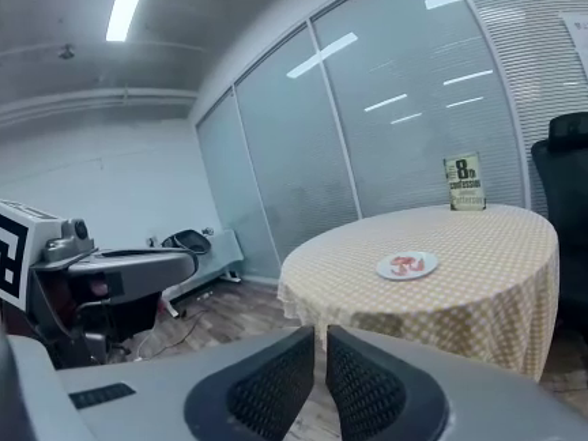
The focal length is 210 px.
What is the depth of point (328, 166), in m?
1.530
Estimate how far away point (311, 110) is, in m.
1.481
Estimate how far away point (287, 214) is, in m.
1.916
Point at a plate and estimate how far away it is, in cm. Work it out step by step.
Location: (407, 266)
Endpoints: (377, 266), (436, 266)
Apparent size = 436 - 377 = 59 px
Physical size: about 14.3 cm
Distance = focal length * physical size / apparent size = 210 * 14.3 / 59 = 50.9 cm
